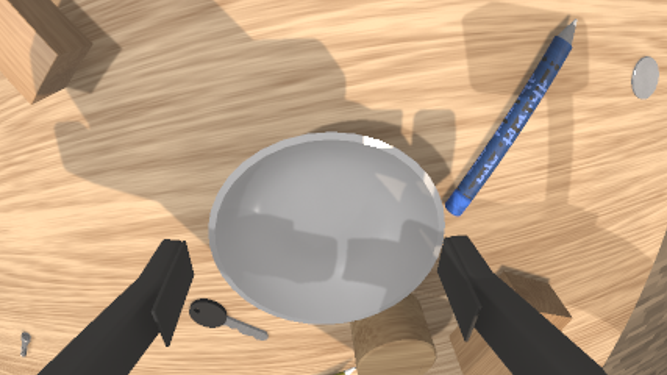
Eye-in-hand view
**Question:** For this photo, is the key @ (219, 317) or the cylinder @ (394, 344) closer to the camera? Use a full sentence.
**Answer:** Of the key @ (219, 317) and the cylinder @ (394, 344), the shallower in depth is the cylinder.

**Question:** Could you estimate how far the pen @ (513, 121) is from the camera? Use a full sentence.
**Answer:** The pen @ (513, 121) lies at roughly 160 mm from the camera.

**Question:** From the camera's point of view, which is nearer: the block @ (32, 41) or the bowl @ (327, 228)? Use a full sentence.
**Answer:** Comparing the block @ (32, 41) with the bowl @ (327, 228), the nearer to the camera is the block.

**Question:** Need the closer of pixel (386, 241) and pixel (72, 14) to the camera. Use a full sentence.
**Answer:** Depth-wise, of pixel (386, 241) and pixel (72, 14), the nearer is pixel (72, 14).

**Question:** From the camera's point of view, is pixel (591, 172) more than 400 mm away? (Y/N)
**Answer:** N

**Question:** How far does the camera sit from the coin @ (644, 77)? Use a full sentence.
**Answer:** The camera depth at the coin @ (644, 77) is 159 mm.

**Question:** Camera-to-pixel (105, 182) range? Use a full sentence.
**Answer:** The range from the camera to pixel (105, 182) is 170 mm.

**Question:** please estimate depth for pixel (116, 124)
Use a full sentence.
**Answer:** The distance between the lens and pixel (116, 124) is 156 mm.

